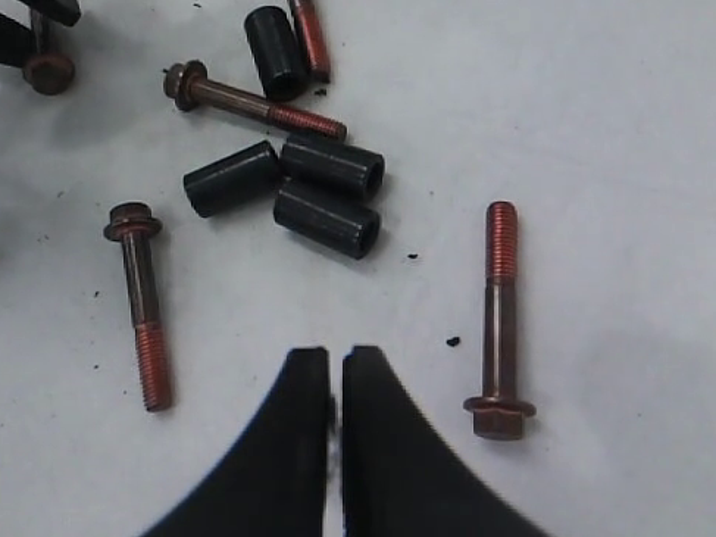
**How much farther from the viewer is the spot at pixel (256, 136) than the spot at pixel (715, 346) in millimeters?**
52 mm

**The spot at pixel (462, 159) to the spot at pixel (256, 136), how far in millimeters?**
80 mm

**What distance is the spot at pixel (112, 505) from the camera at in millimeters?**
247 mm

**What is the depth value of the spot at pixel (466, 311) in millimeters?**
241 mm

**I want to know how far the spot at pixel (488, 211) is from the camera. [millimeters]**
244 mm

